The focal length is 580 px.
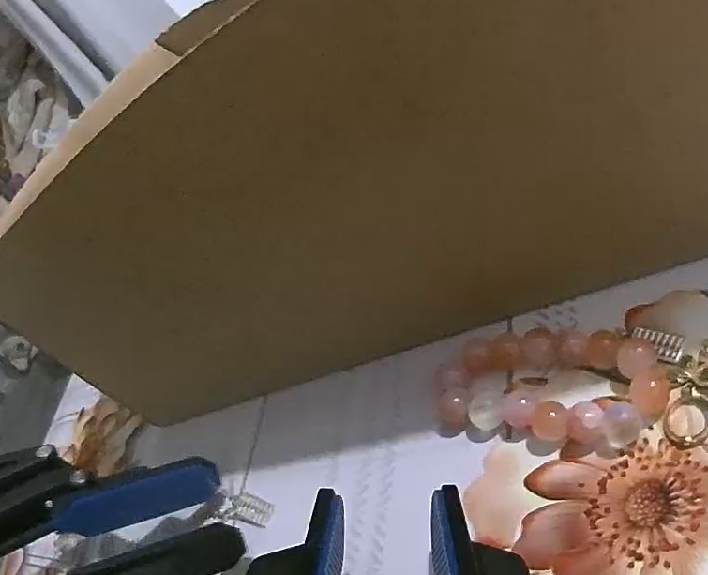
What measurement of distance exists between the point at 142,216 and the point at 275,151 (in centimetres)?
4.4

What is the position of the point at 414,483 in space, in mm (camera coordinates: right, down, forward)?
(16, 54, 152)

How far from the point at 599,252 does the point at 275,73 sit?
92 mm

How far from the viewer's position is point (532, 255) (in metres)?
0.15

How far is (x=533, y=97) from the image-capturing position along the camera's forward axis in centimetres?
11.1

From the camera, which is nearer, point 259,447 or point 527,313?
point 527,313

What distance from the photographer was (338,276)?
16.0 cm

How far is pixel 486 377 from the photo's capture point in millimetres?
158

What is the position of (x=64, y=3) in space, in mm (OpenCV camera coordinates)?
(-961, -974, 1583)

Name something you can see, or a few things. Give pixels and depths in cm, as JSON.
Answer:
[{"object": "open cardboard box", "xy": [494, 128], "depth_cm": 11.8}]

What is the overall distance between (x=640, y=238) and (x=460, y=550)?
9.3 cm

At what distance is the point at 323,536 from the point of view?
95 millimetres

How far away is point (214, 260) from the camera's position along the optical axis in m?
0.16

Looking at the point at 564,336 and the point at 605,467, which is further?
the point at 564,336

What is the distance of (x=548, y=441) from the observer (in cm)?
13.5

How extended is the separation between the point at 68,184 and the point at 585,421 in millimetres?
145

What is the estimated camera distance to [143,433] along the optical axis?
260mm

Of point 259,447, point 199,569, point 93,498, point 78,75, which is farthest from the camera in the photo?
point 78,75
